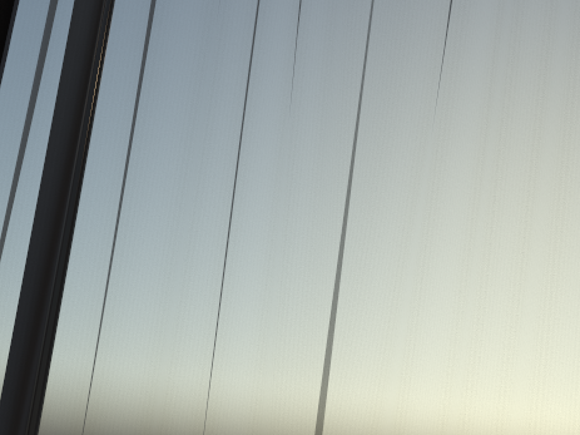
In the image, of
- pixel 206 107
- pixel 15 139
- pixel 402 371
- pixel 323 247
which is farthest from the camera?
pixel 15 139

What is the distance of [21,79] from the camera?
247 centimetres

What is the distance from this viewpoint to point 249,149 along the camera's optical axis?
2147 mm

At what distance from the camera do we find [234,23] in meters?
2.29

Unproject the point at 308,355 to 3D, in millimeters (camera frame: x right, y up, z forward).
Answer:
(34, -254, 2037)

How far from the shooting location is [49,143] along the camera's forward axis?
2356 millimetres

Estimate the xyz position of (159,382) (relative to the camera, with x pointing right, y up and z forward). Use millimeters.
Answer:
(-248, -318, 2160)

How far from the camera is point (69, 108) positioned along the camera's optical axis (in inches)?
94.2

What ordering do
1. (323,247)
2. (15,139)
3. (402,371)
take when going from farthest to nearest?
(15,139) → (323,247) → (402,371)

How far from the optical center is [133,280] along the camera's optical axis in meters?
2.19

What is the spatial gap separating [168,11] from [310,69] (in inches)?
13.0

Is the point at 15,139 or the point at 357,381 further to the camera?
the point at 15,139

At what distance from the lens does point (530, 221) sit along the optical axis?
6.53 feet

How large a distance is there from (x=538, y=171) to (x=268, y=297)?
1.85ft

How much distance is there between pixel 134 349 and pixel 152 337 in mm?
43

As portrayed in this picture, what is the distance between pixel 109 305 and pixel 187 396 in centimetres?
23

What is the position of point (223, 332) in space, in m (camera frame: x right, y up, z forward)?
(-0.12, -0.21, 2.06)

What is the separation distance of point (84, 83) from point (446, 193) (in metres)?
0.86

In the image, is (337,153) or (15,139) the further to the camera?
(15,139)

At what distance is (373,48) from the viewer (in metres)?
2.16

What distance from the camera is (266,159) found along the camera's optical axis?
2.18 meters

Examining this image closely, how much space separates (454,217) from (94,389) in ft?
2.45
